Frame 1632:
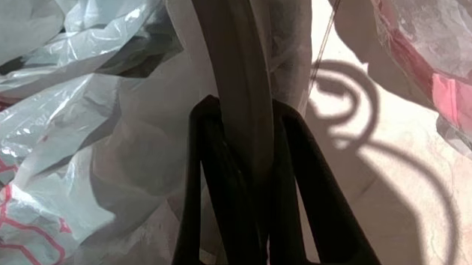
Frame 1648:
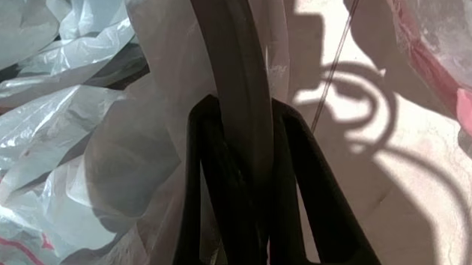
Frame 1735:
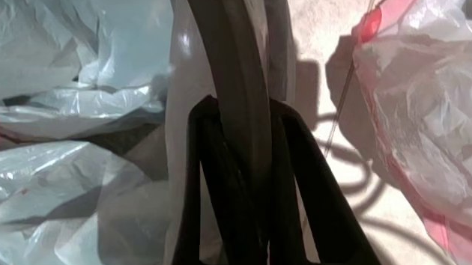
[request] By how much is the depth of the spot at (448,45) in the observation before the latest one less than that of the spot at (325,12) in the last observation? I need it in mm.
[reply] 170 mm
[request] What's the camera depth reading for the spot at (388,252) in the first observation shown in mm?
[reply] approx. 430 mm
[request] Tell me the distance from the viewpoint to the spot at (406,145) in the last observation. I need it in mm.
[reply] approx. 210 mm
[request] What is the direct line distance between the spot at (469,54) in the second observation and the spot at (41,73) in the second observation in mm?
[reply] approx. 232 mm
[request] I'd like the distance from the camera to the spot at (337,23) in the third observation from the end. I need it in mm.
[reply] approx. 374 mm
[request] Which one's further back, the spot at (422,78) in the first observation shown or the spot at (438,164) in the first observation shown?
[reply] the spot at (438,164) in the first observation shown
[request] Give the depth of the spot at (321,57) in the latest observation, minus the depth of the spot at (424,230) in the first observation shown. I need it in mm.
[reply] -57 mm
